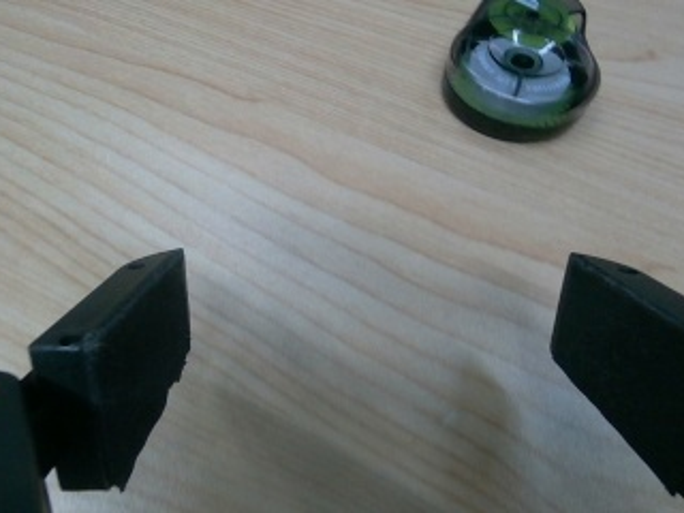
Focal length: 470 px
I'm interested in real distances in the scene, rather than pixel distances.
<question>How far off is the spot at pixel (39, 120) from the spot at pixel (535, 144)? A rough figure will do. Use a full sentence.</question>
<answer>A straight line from the spot at pixel (535, 144) to the spot at pixel (39, 120) would be 166 millimetres long.</answer>
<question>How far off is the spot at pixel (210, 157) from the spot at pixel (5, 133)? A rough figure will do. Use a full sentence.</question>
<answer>A straight line from the spot at pixel (5, 133) to the spot at pixel (210, 157) would be 70 millimetres long.</answer>
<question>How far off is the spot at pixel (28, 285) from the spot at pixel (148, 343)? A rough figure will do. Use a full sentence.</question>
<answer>A straight line from the spot at pixel (148, 343) to the spot at pixel (28, 285) would be 70 millimetres long.</answer>
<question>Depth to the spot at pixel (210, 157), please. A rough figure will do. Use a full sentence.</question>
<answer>The spot at pixel (210, 157) is at a depth of 147 millimetres.</answer>
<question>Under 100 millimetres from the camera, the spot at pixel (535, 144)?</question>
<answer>No.</answer>
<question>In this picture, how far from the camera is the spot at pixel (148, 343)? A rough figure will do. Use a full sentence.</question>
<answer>In this image, the depth of the spot at pixel (148, 343) is roughly 76 millimetres.</answer>
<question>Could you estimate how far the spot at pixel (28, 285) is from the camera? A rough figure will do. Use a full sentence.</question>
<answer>Measured from the camera, the spot at pixel (28, 285) is 122 millimetres away.</answer>
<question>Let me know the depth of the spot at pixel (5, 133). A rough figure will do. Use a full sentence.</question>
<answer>The estimated depth of the spot at pixel (5, 133) from the camera is 148 millimetres.</answer>
